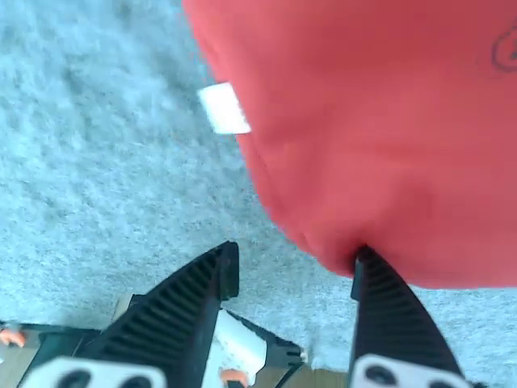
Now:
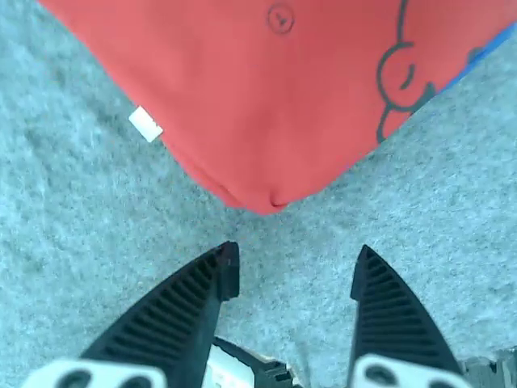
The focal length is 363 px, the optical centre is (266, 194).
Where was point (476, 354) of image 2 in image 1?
[487, 380]
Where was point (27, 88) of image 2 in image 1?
[74, 15]
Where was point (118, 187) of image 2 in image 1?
[172, 164]
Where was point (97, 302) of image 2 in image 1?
[122, 258]
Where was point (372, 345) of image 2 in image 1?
on the gripper
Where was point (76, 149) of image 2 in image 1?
[128, 110]
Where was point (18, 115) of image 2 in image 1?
[56, 46]
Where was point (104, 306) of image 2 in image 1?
[129, 263]
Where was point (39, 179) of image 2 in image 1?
[73, 130]
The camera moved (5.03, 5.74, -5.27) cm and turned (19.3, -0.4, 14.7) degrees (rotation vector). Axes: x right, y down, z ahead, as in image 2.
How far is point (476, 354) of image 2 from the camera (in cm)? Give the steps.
In image 1: (487, 380)
Lens distortion: small
Without the rotation = (487, 380) rotated by (-19.3, 0.4, -14.7) degrees = (614, 486)
Shift in x = 614 − 476 = 138 px
Pixels from centre = 614 − 266 = 348 px
Depth = (focal length × move right − pixels from centre × move ahead) ÷ shift = (363 × 5.03 − 348 × (-5.27)) ÷ 138 = (1825.89 − (-1833.96)) ÷ 138 = 3659.85 ÷ 138 = 26.5 cm
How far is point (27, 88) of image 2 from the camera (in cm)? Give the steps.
In image 1: (74, 15)
Lens distortion: small
Without the rotation = (74, 15) rotated by (-19.3, 0.4, -14.7) degrees = (71, 197)
Shift in y = 197 − 88 = 109 px
Pixels from centre = 197 − 194 = 3 px
Depth = (focal length × move down − pixels from centre × move ahead) ÷ shift = (363 × 5.74 − 3 × (-5.27)) ÷ 109 = (2083.62 − (-15.81)) ÷ 109 = 2099.43 ÷ 109 = 19.3 cm
